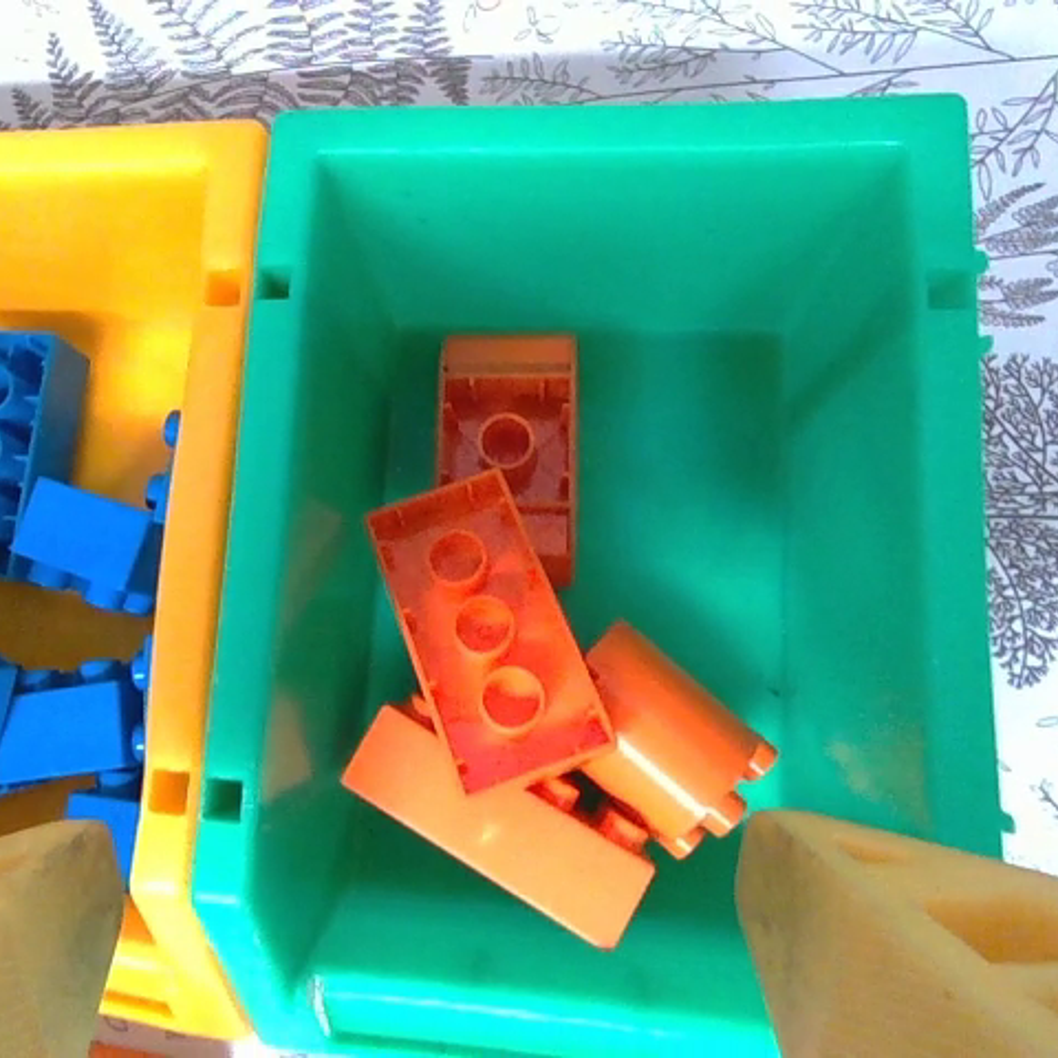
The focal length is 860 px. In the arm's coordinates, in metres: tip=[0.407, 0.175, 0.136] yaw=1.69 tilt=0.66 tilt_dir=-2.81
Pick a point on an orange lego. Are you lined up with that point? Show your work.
Orange lego: pixel (516, 706)
Going straight down, the gripper lands at: (491, 792)
Gap right in the picture ≈ 0.005 m
Gap up in the picture ≈ 0.017 m
Picture right, in the arm's axes = (cos(yaw), sin(yaw)) = (cos(1.69), sin(1.69)) = (-0.119, 0.993)
Picture up, in the arm's axes = (-sin(yaw), cos(yaw)) = (-0.993, -0.119)
Move = gap right × picture right + gap up × picture up = 0.005 × (-0.119, 0.993) + 0.017 × (-0.993, -0.119) = (-0.017, 0.003) m
Target = tip + move = (0.407, 0.175) + (-0.017, 0.003) = (0.390, 0.178) m
Distance to move = √((-0.017)² + 0.003²) = 0.017 m
Lined up (within 0.02 m)? 0.017 < 0.02, so yes
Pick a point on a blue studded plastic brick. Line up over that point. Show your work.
Blue studded plastic brick: pixel (7, 397)
Going straight down, the gripper lands at: (491, 792)
Gap right in the picture ≈ -0.121 m
Gap up in the picture ≈ 0.096 m
Picture right, in the arm's axes = (cos(yaw), sin(yaw)) = (cos(1.69), sin(1.69)) = (-0.119, 0.993)
Picture up, in the arm's axes = (-sin(yaw), cos(yaw)) = (-0.993, -0.119)
Move = gap right × picture right + gap up × picture up = -0.121 × (-0.119, 0.993) + 0.096 × (-0.993, -0.119) = (-0.081, -0.132) m
Target = tip + move = (0.407, 0.175) + (-0.081, -0.132) = (0.326, 0.043) m
Distance to move = √((-0.081)² + (-0.132)²) = 0.155 m
Already lined up (within 0.02 m)? 0.155 ≥ 0.02, so no
